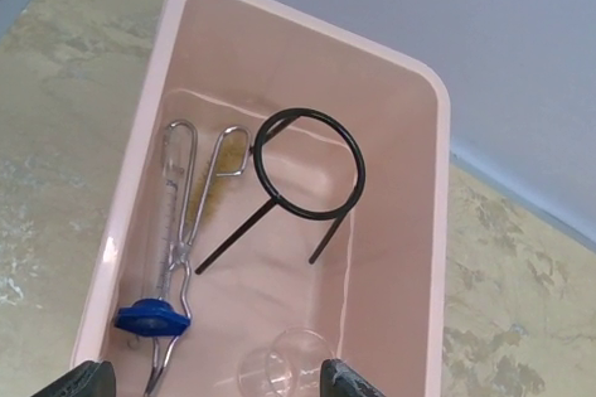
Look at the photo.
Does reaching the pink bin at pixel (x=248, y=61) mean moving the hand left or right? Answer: right
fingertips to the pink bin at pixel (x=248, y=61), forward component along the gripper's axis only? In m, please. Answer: 0.316
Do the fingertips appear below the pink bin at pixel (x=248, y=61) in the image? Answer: yes
